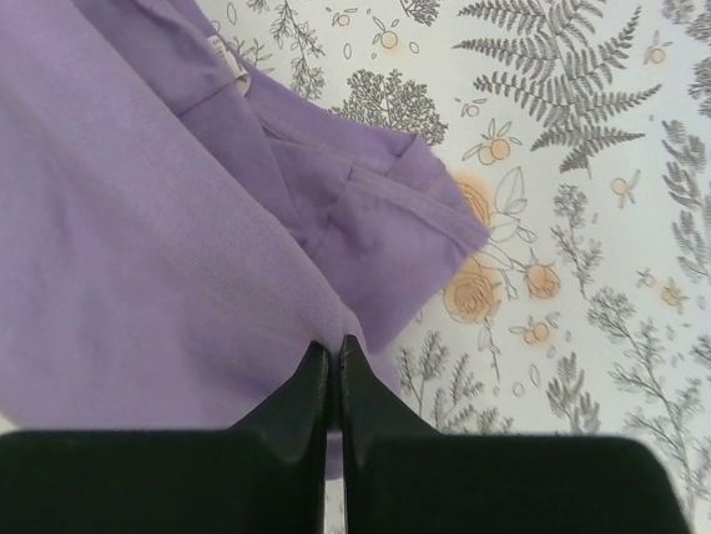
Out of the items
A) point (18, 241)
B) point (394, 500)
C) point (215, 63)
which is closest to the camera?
point (394, 500)

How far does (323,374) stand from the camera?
0.359ft

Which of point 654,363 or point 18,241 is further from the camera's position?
point 654,363

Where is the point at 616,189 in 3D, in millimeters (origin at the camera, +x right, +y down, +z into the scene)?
(138, -41, 262)

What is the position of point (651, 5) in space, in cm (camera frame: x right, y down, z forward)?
(15.8, -13.9, 26.9)

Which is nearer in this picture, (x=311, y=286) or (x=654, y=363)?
(x=311, y=286)

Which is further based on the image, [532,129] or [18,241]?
[532,129]

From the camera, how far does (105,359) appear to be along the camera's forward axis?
21.8 cm

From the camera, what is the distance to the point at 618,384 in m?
0.257

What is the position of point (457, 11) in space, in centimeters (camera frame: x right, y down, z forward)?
(5.3, -13.4, 26.2)

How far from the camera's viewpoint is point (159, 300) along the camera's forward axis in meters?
0.213

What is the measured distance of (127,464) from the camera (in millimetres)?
32

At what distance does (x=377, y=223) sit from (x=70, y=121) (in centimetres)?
13.7

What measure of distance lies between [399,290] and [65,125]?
0.156 m

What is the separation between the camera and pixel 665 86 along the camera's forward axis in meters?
0.267

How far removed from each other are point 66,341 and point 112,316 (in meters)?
0.026

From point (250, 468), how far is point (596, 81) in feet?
0.950

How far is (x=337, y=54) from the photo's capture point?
0.845 ft

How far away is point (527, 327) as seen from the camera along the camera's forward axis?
256mm

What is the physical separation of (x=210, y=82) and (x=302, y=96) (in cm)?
4.6

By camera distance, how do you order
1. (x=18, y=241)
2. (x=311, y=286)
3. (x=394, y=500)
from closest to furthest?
(x=394, y=500), (x=311, y=286), (x=18, y=241)

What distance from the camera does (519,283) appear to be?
0.842ft

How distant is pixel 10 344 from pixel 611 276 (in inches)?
11.74
